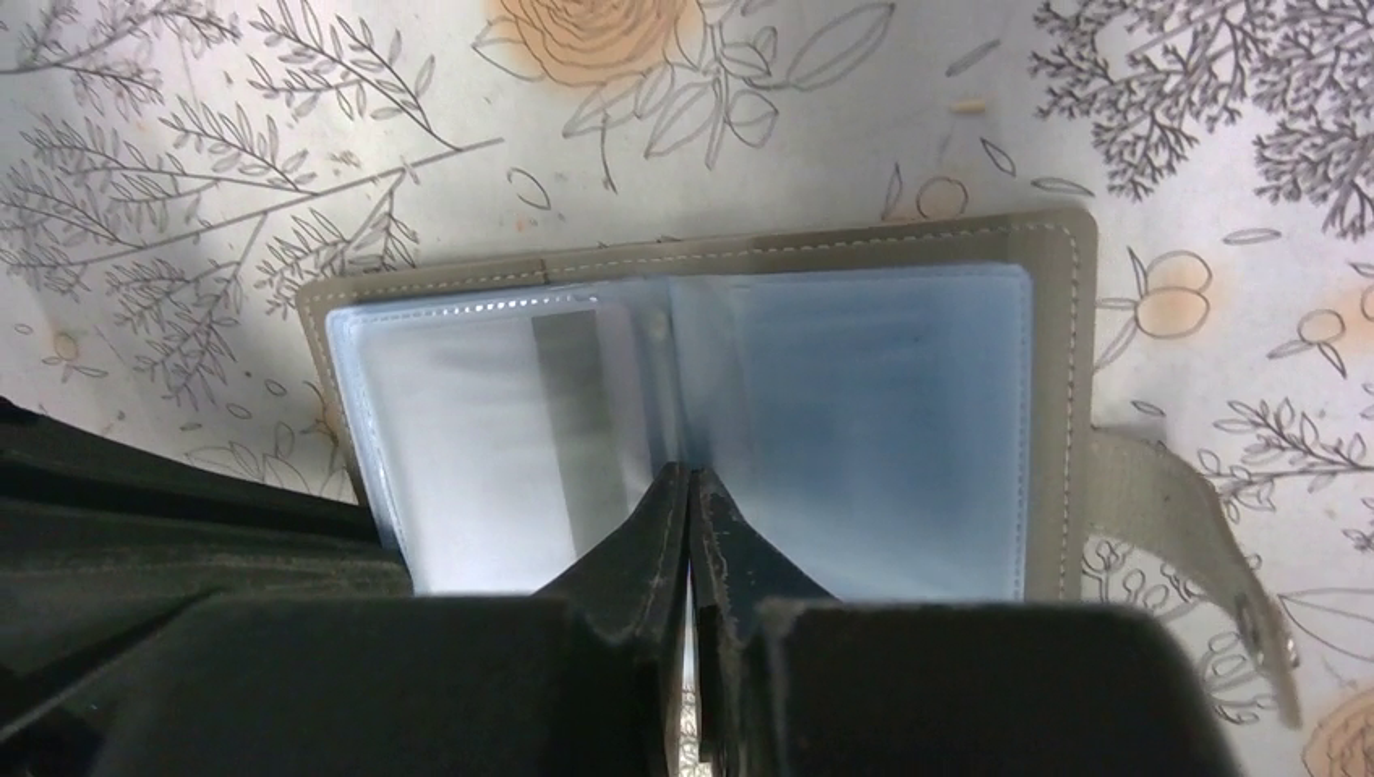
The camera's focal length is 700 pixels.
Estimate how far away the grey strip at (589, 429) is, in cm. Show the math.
True span ≈ 1.4 cm
Opposite edges: (553, 436), (613, 426)
Span in the image = √((613 - 553)² + (436 - 426)²) = 61 px
Depth = focal length × true span / span in the image = 700 × 1.4 / 61 = 16.1 cm
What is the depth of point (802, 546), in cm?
15.1
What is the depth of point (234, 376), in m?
0.180
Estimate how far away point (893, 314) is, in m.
0.132
